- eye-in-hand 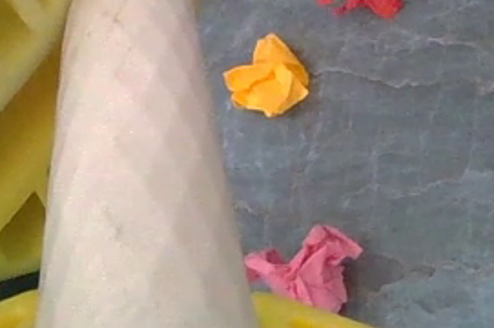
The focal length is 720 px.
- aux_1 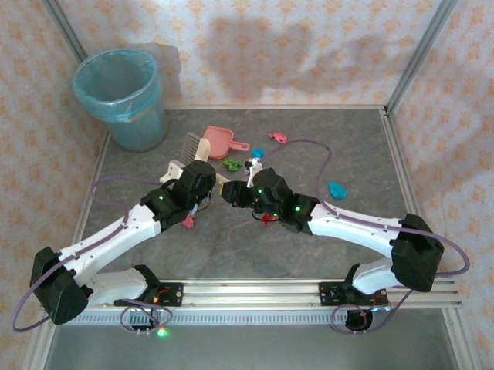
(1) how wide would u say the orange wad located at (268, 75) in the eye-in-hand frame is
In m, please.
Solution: 0.043
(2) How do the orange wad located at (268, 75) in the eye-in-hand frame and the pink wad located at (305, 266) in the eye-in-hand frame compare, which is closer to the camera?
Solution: pink wad
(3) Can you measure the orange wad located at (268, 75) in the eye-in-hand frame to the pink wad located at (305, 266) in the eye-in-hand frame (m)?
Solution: 0.109
